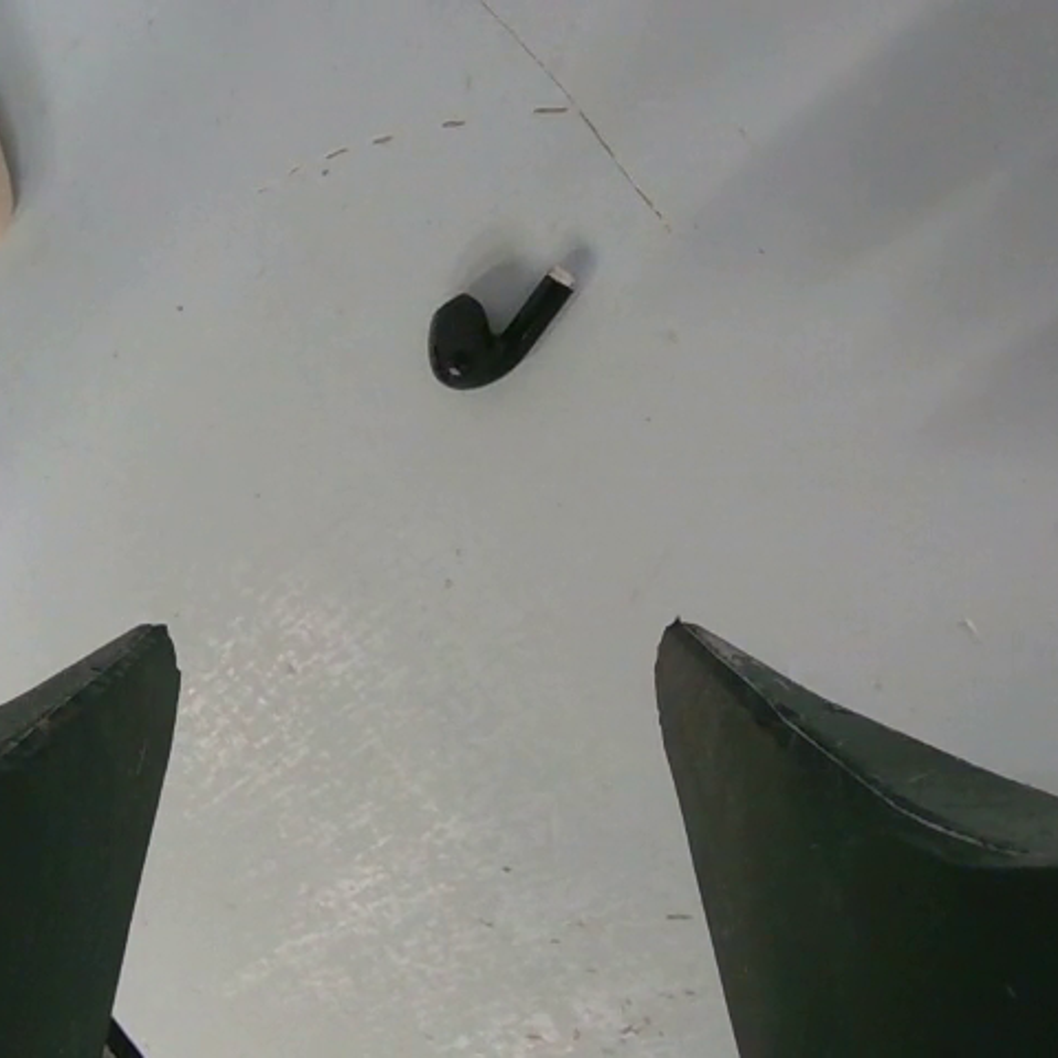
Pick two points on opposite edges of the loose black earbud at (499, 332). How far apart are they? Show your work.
True size: about 2.6 cm
Endpoints: (429, 352), (556, 316)
Apparent size = sqrt((556 - 429)^2 + (352 - 316)^2) = 132 px
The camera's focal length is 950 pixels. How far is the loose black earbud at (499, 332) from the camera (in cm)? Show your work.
Depth = focal length * true size / apparent size = 950 * 2.6 / 132 = 18.7 cm
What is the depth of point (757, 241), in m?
0.165
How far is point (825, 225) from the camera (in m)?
0.160
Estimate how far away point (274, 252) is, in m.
0.207
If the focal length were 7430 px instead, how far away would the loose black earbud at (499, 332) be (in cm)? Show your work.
Depth = focal length * true size / apparent size = 7430 * 2.6 / 132 = 146.3 cm
